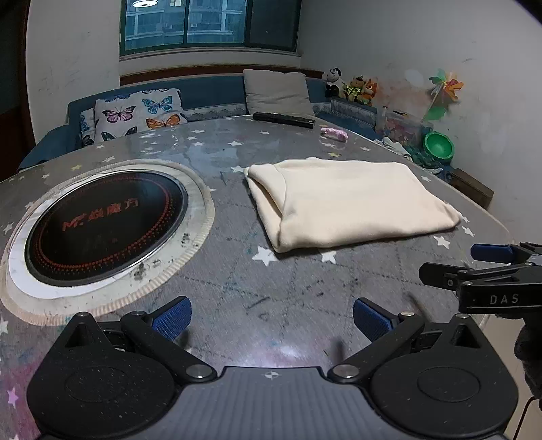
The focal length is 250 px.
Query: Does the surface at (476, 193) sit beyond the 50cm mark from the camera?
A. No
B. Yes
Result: B
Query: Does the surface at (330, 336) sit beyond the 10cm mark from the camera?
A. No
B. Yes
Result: B
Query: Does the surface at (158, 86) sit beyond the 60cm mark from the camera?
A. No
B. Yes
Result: B
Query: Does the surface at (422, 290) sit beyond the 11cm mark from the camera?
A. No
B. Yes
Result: B
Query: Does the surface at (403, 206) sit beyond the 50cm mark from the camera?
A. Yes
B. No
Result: B
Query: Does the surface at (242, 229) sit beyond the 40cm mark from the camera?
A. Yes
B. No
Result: B
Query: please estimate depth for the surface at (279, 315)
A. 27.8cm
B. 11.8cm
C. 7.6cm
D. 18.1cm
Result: D
